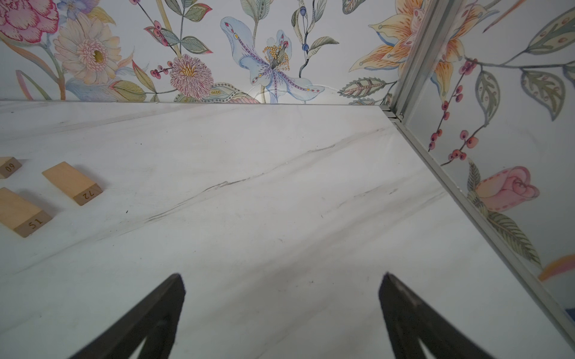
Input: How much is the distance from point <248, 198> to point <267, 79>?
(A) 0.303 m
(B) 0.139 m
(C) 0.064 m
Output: A
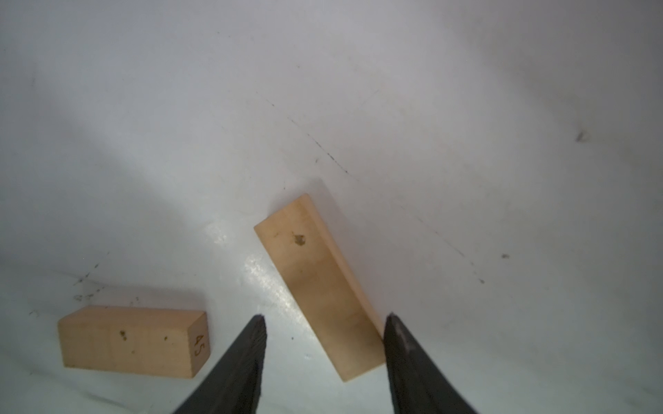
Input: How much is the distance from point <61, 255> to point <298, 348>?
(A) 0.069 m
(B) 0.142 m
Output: B
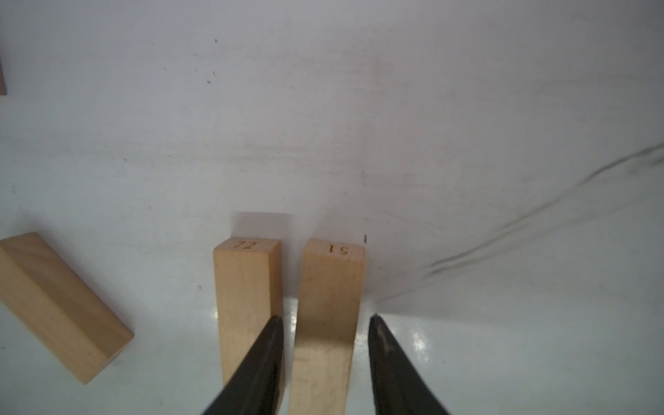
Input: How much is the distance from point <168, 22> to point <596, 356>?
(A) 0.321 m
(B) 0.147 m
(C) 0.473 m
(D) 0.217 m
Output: D
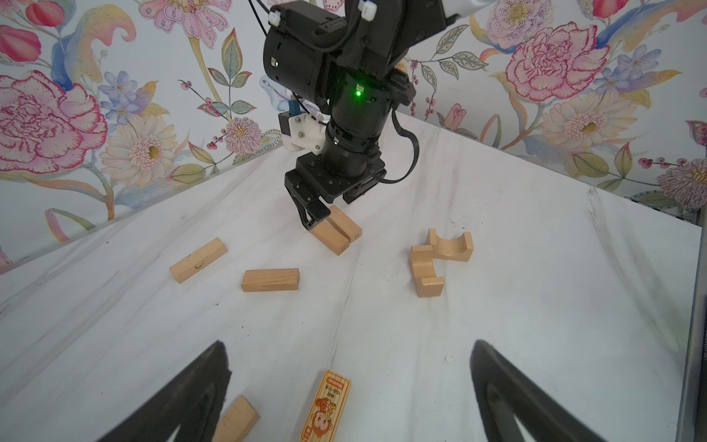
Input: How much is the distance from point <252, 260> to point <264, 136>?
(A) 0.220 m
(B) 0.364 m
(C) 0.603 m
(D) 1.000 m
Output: B
